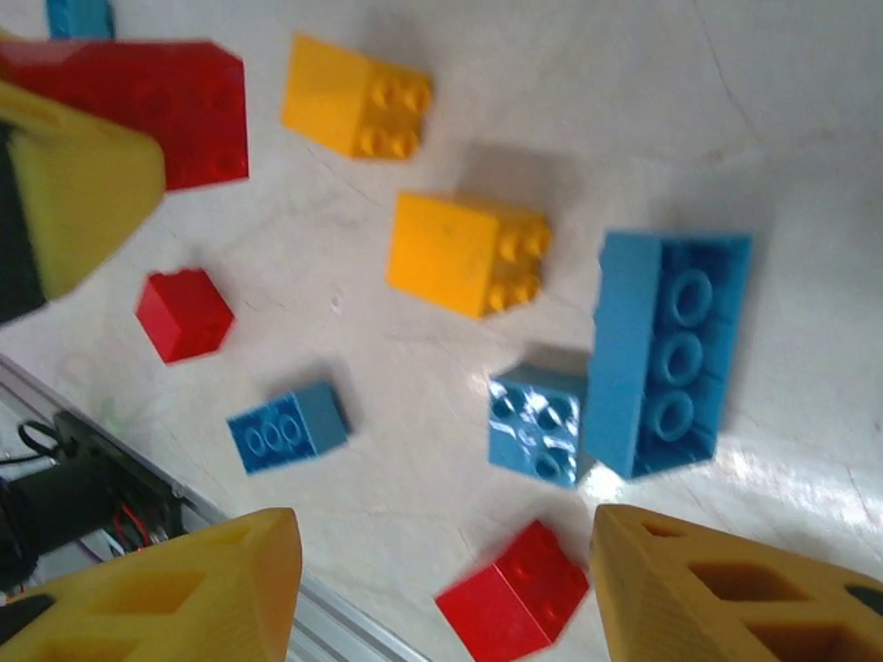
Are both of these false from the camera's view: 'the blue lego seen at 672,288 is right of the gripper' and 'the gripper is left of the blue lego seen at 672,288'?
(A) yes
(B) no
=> B
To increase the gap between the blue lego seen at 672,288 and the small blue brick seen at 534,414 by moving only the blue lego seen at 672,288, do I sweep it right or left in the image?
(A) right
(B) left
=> A
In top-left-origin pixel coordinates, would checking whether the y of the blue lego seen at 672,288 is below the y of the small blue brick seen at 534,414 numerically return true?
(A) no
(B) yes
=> B
